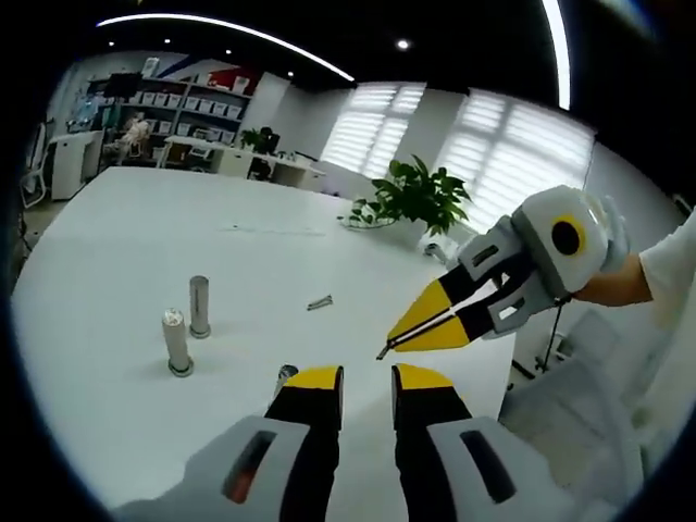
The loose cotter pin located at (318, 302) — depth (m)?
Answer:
Looks like 0.34 meters.
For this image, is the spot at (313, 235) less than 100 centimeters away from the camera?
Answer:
Yep
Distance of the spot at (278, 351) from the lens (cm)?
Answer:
Roughly 23 centimeters.
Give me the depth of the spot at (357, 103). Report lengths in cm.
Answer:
Roughly 359 centimeters.
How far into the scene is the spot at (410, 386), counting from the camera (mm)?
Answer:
It's 83 millimeters away.
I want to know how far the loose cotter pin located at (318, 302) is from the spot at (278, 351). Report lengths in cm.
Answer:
Around 12 centimeters.
